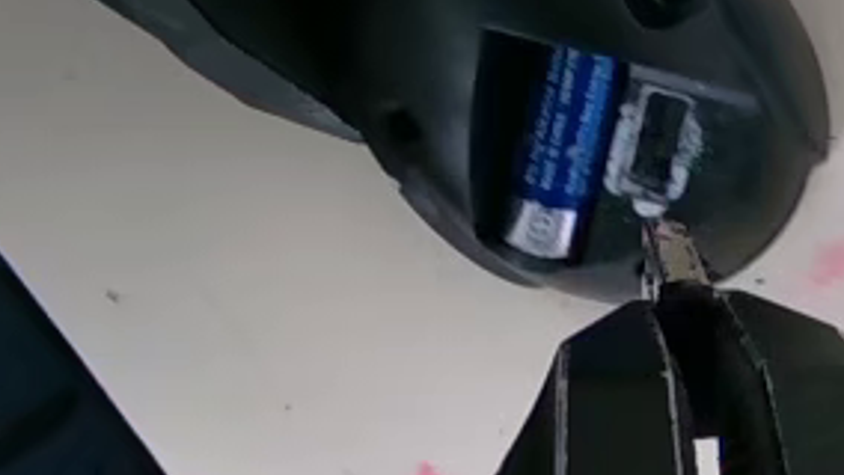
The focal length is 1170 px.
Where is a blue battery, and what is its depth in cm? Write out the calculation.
Location: (554, 149)
Endpoints: (523, 146), (601, 164)
Apparent span = √((601 - 523)² + (164 - 146)²) = 80 px
Real span ≈ 1.1 cm
Depth = focal length × real span / apparent span = 1170 × 1.1 / 80 = 16.1 cm
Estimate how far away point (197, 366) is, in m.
0.211
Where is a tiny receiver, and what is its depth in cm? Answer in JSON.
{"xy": [670, 250], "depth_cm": 12.3}
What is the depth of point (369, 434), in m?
0.205
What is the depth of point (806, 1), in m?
0.163
